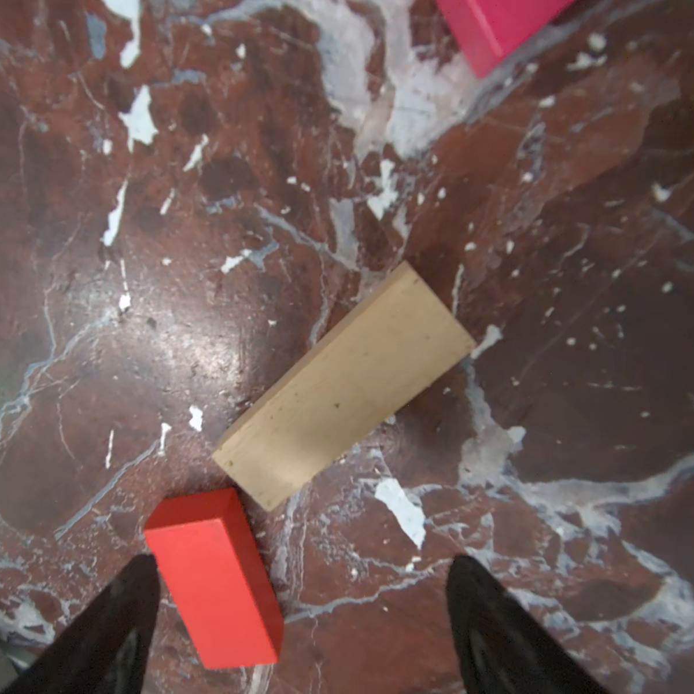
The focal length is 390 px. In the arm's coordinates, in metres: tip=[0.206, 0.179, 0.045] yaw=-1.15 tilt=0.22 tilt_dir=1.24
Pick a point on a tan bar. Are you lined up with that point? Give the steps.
Tan bar: pixel (342, 388)
Where the gripper would land: (312, 473)
Gap right in the image ≈ 0.009 m
Gap up in the image ≈ 0.035 m
Image right, in the arm's axes = (cos(yaw), sin(yaw)) = (cos(-1.15), sin(-1.15)) = (0.408, -0.913)
Image up, in the arm's axes = (-sin(yaw), cos(yaw)) = (0.913, 0.408)
Move = gap right × image right + gap up × image up = 0.009 × (0.408, -0.913) + 0.035 × (0.913, 0.408) = (0.036, 0.006) m
Target = tip + move = (0.206, 0.179) + (0.036, 0.006) = (0.242, 0.185) m
Length of the move = √(0.036² + 0.006²) = 0.036 m
Lined up (within 0.02 m)? 0.036 ≥ 0.02, so no
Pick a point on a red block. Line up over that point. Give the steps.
Red block: pixel (215, 576)
Where the gripper would land: (312, 473)
Gap right in the image ≈ -0.030 m
Gap up in the image ≈ -0.031 m
Image right, in the arm's axes = (cos(yaw), sin(yaw)) = (cos(-1.15), sin(-1.15)) = (0.408, -0.913)
Image up, in the arm's axes = (-sin(yaw), cos(yaw)) = (0.913, 0.408)
Move = gap right × image right + gap up × image up = -0.030 × (0.408, -0.913) + (-0.031) × (0.913, 0.408) = (-0.041, 0.015) m
Target = tip + move = (0.206, 0.179) + (-0.041, 0.015) = (0.165, 0.194) m
Length of the move = √((-0.041)² + 0.015²) = 0.044 m
Lined up to begin with (within 0.02 m)? 0.044 ≥ 0.02, so no
